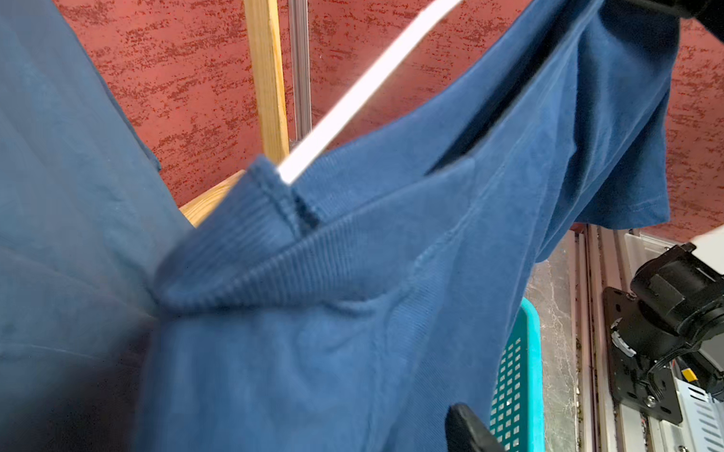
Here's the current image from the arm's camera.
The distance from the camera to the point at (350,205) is 6.7 cm.
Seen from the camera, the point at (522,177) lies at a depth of 15.9 cm.
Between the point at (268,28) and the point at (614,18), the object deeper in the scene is the point at (268,28).
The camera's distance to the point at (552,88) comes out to 15.5 cm.
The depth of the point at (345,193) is 6.7 cm.
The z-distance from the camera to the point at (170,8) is 50.2 cm.
